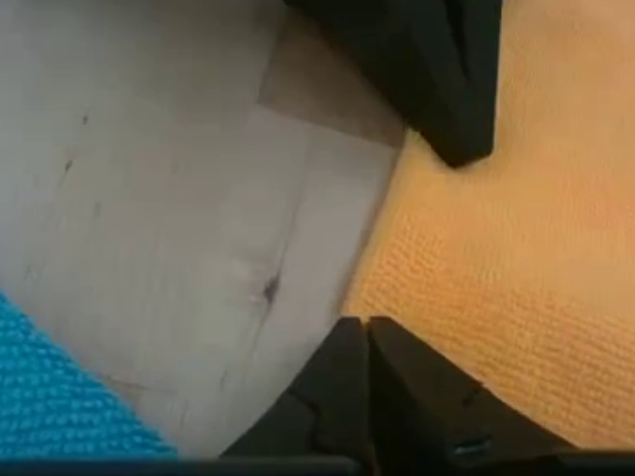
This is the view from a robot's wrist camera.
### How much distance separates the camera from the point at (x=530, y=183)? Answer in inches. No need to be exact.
~6 in

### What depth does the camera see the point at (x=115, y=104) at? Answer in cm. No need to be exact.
~13 cm

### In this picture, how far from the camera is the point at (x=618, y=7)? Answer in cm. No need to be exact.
~21 cm

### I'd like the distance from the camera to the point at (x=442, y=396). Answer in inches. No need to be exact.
~3 in

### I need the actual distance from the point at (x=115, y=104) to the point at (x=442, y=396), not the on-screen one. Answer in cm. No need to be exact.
~10 cm

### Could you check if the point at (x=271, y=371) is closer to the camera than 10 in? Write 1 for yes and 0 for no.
1

